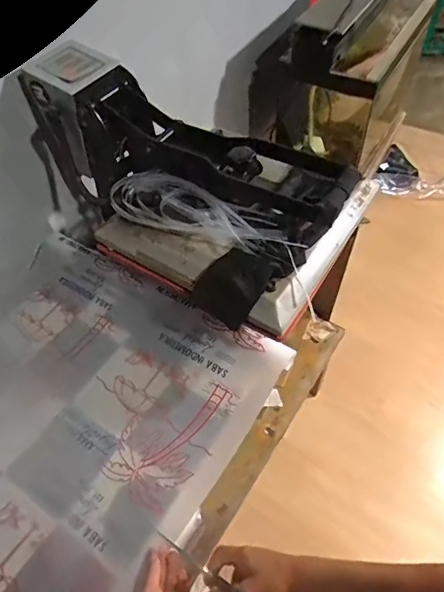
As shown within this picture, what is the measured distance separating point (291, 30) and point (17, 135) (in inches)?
35.67

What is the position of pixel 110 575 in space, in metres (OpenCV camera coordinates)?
(-0.156, 0.391, 0.577)

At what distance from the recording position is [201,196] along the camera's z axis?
0.737m

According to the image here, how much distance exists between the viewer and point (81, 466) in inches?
25.96

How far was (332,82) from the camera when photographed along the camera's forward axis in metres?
1.273

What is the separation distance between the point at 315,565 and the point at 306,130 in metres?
1.355

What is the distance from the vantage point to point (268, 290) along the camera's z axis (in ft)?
2.015

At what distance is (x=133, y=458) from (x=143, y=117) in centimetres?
60.5

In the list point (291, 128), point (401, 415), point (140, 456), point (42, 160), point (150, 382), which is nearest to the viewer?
point (140, 456)

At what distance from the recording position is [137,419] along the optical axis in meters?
0.707

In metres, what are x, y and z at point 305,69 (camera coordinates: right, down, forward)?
(0.267, -0.723, 1.313)

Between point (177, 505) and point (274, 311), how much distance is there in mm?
320

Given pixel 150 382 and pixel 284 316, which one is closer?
pixel 284 316

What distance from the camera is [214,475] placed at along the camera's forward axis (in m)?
0.652

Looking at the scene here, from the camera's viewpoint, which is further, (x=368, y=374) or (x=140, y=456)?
(x=368, y=374)

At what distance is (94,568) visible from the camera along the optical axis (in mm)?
580

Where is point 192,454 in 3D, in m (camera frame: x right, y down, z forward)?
(-0.047, 0.256, 0.664)

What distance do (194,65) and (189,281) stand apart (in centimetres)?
93.6

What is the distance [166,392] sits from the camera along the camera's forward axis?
0.730m

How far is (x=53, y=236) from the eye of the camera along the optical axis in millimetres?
959

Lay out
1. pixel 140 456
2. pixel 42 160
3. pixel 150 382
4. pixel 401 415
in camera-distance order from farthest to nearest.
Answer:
pixel 401 415, pixel 42 160, pixel 150 382, pixel 140 456

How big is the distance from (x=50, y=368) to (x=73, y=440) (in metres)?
0.158

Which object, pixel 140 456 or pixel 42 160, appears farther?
pixel 42 160
